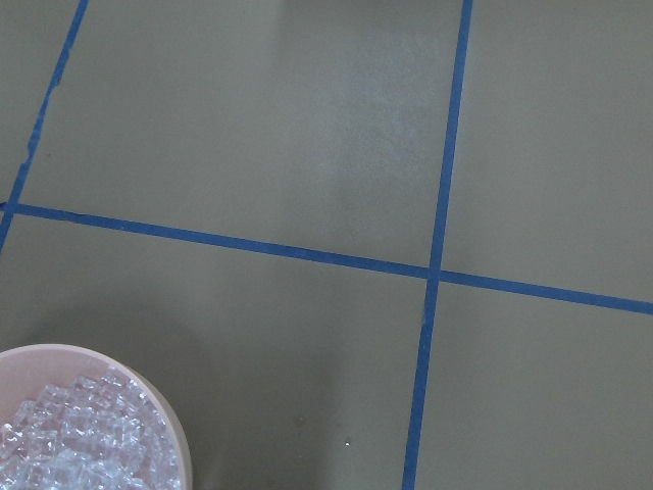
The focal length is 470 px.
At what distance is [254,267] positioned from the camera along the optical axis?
0.429 m

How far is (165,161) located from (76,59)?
15.6 centimetres

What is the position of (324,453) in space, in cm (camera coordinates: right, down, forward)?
(-0.2, 17.4, 39.0)

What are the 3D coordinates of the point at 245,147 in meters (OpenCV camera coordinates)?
(-0.080, -0.093, 0.457)

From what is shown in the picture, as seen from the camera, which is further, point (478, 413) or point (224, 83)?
point (224, 83)

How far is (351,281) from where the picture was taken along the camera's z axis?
16.67 inches

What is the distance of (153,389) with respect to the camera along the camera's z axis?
335 mm

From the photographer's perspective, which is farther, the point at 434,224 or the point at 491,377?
the point at 434,224

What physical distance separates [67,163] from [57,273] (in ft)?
0.355

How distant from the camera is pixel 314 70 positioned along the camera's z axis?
475 millimetres

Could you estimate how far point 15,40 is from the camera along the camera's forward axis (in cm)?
49.7

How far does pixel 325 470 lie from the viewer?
15.26 inches

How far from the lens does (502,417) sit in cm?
39.3

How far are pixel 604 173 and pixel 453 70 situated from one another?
0.568ft

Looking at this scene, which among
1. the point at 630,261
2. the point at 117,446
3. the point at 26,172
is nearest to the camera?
the point at 117,446

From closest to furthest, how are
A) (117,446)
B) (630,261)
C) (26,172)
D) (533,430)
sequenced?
(117,446) < (533,430) < (630,261) < (26,172)

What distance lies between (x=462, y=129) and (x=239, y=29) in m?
0.251

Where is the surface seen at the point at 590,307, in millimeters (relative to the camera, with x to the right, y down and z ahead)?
(229, 56, 412)

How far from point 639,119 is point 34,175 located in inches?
23.13

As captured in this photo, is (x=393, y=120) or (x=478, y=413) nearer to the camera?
(x=478, y=413)

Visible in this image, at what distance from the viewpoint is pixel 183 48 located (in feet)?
1.596

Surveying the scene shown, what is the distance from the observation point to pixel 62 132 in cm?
46.9

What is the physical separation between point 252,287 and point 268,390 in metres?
0.090
